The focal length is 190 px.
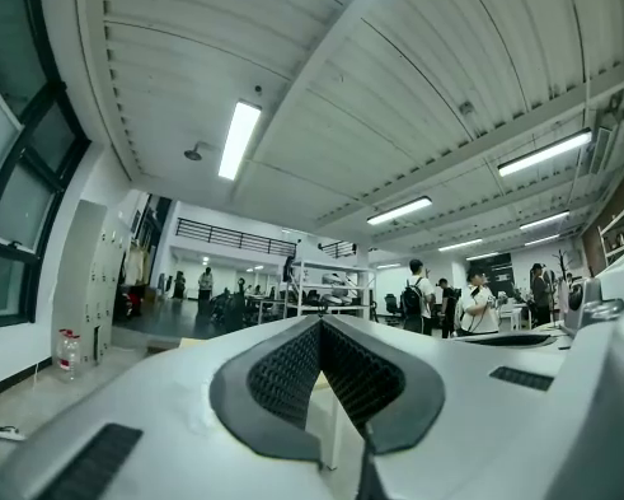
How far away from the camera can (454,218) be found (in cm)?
332.2

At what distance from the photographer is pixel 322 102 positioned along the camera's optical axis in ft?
4.576

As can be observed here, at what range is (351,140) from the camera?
184.4cm

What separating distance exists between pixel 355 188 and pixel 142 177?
361.5cm

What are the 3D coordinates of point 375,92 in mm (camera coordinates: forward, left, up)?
(1239, -536, 1307)

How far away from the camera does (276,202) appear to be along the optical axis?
3.481 meters

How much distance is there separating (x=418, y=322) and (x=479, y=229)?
3.555 m

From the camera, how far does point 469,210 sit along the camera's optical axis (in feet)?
9.950

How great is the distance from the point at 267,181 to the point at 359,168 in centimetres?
137.0

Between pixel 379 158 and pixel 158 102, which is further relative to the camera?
pixel 379 158

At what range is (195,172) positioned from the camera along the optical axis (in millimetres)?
2547

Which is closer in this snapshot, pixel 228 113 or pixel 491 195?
pixel 228 113

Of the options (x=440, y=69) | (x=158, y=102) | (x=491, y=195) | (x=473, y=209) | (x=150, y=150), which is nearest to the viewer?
(x=440, y=69)

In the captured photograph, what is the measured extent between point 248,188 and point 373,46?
2.663 meters

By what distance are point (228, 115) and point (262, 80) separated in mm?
557

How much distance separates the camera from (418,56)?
2.822ft

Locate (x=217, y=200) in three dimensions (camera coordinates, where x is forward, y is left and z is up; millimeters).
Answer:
(3203, 1708, 862)

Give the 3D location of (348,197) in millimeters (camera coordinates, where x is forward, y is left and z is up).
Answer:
(3111, -623, 871)

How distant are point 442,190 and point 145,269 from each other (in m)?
5.546

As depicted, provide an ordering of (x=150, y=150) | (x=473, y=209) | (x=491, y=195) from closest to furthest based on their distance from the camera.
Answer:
(x=150, y=150) < (x=491, y=195) < (x=473, y=209)

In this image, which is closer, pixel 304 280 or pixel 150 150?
pixel 150 150

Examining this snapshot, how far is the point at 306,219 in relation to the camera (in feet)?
13.523

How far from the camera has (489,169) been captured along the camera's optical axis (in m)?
1.899
